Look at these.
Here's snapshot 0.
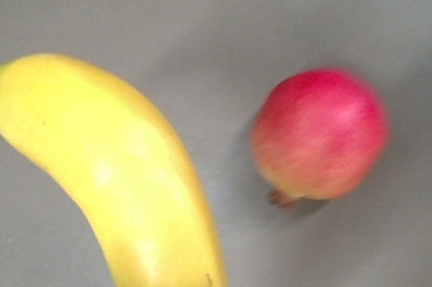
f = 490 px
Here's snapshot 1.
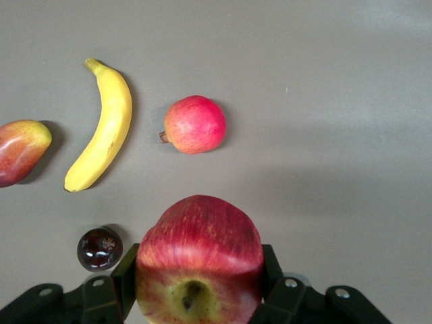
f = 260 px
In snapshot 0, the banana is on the left.
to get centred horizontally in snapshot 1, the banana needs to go right.
